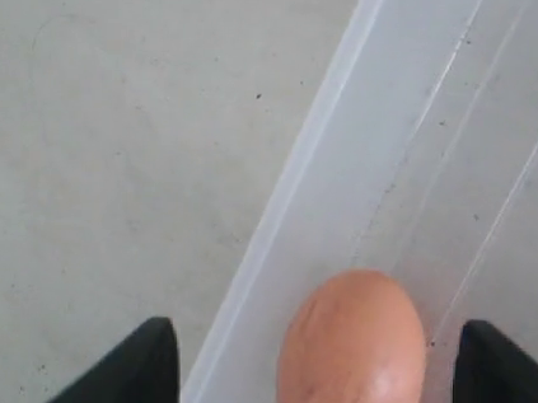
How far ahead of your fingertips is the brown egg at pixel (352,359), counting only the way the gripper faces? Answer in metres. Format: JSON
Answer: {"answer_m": 0.042}
